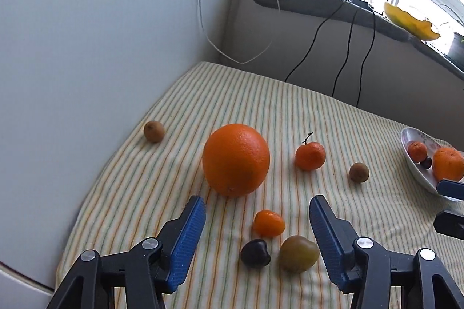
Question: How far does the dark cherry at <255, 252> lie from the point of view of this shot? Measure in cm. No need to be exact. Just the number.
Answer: 16

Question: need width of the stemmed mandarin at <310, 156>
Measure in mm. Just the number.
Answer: 35

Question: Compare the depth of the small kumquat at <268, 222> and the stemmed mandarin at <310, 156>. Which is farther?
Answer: stemmed mandarin

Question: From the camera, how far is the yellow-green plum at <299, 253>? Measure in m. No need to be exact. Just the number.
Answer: 0.16

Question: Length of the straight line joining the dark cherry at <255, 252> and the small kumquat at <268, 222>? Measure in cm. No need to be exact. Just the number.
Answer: 3

